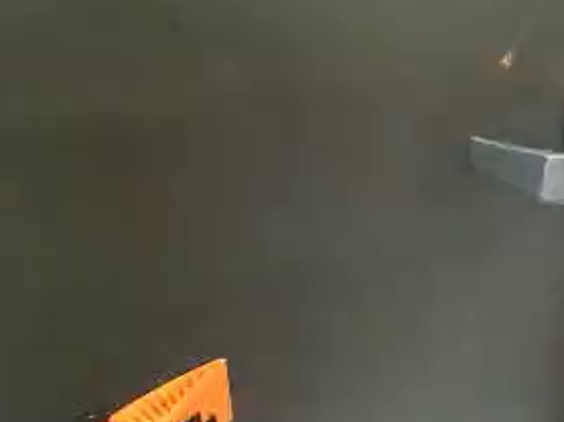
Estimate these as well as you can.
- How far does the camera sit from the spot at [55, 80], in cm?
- 20.3 cm
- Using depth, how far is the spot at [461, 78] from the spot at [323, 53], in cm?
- 7.0 cm
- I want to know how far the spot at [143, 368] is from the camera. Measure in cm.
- 26.2 cm
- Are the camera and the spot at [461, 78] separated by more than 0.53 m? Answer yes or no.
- No
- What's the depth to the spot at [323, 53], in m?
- 0.215 m
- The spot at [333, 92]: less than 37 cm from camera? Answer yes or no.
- Yes
